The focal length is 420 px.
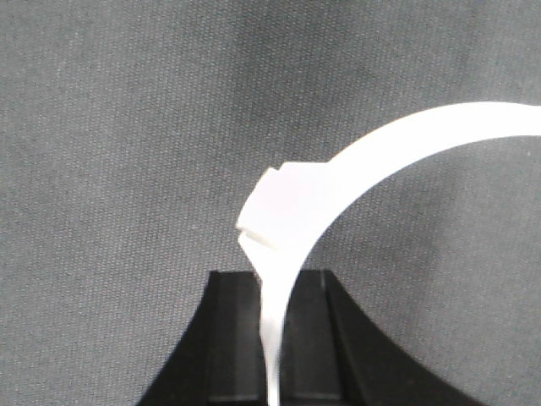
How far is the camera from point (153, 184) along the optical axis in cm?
21.8

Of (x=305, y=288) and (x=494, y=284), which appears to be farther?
(x=494, y=284)

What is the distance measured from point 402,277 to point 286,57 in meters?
0.126

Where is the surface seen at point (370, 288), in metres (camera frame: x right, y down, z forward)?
(0.052, 0.051, 0.218)

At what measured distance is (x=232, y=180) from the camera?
215 mm

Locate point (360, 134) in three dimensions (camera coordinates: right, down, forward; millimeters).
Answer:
(45, -28, 208)

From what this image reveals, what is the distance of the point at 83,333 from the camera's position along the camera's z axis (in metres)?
0.232

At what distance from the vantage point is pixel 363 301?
0.219 meters

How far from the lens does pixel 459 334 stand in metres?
0.218

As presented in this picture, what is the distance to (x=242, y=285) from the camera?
0.109 metres

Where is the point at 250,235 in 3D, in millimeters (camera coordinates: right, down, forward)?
(-5, 12, 109)

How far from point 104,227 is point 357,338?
0.174m

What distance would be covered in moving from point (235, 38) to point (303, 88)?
4.1 cm

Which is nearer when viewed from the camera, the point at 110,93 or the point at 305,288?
the point at 305,288

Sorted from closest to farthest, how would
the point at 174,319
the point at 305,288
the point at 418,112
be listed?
1. the point at 305,288
2. the point at 418,112
3. the point at 174,319

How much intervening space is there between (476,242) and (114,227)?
0.186m

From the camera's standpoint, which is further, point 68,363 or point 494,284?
point 68,363

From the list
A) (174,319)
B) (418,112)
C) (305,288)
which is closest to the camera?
(305,288)

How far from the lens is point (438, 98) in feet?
0.665

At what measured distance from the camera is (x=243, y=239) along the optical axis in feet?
0.371

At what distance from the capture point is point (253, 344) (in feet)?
0.296

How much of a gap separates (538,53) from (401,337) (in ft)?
0.504

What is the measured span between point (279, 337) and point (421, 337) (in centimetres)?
14.9
